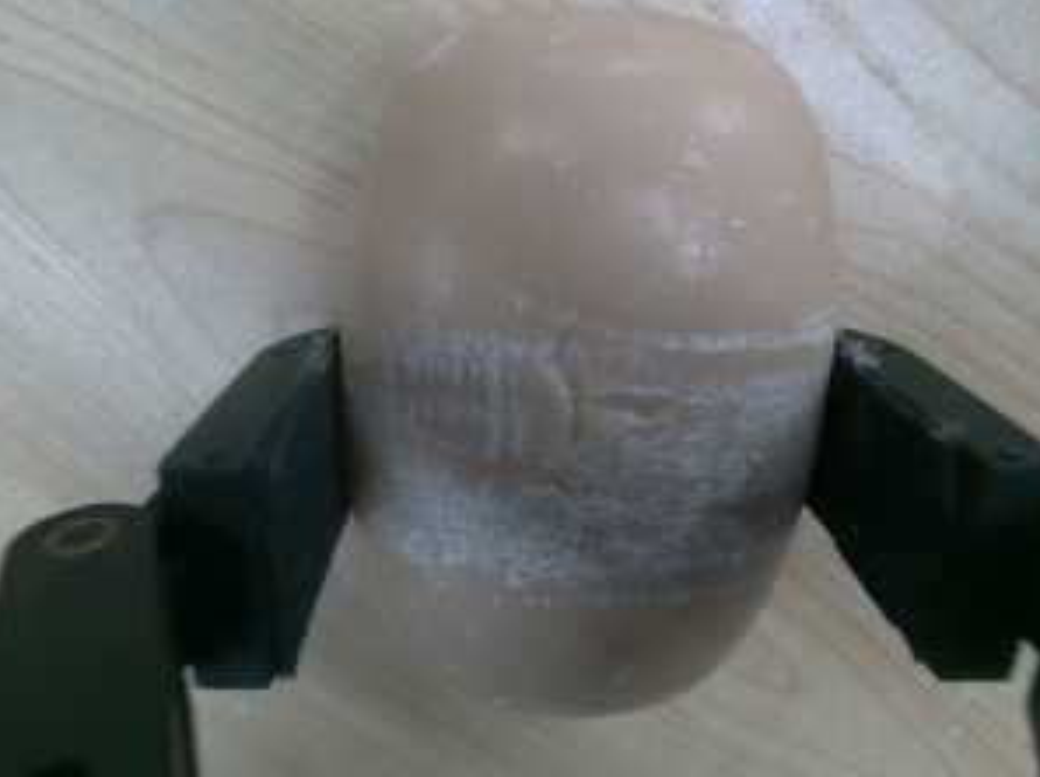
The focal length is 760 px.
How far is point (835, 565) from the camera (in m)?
0.120
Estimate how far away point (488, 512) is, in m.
0.076
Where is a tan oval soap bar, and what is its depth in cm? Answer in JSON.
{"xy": [590, 330], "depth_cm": 7.0}
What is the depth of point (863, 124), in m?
0.097
